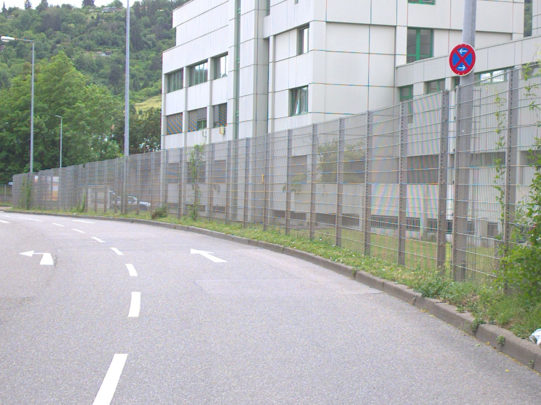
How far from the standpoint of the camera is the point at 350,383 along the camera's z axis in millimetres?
9647

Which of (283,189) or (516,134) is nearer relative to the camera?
(516,134)

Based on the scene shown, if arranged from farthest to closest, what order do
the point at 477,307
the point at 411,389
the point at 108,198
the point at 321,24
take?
the point at 321,24 > the point at 108,198 > the point at 477,307 > the point at 411,389

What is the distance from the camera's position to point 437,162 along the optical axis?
57.8 feet

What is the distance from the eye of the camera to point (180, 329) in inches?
519

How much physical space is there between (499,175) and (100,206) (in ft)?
162

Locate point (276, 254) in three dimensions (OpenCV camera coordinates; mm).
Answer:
(128, 1097, 26954)

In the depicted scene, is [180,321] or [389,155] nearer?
[180,321]

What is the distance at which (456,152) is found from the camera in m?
16.6

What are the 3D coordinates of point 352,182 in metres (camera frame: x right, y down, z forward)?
(1.54, -0.37, 23.87)

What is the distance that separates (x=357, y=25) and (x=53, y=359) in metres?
63.0

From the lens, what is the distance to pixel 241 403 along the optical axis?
29.0 ft

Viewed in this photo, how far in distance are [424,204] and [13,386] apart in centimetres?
965

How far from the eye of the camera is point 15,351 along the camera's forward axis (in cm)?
1150

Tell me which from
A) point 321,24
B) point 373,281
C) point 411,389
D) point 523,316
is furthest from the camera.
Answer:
point 321,24

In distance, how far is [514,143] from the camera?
540 inches

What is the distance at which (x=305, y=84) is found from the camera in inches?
2974

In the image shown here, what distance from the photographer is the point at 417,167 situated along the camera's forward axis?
18845mm

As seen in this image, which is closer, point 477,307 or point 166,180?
point 477,307

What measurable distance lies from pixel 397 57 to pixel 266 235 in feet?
143

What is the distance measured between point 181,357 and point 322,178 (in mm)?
15522

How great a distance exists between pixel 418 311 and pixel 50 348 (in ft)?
16.3

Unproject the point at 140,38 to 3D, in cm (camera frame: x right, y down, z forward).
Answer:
(-548, -687, 5360)
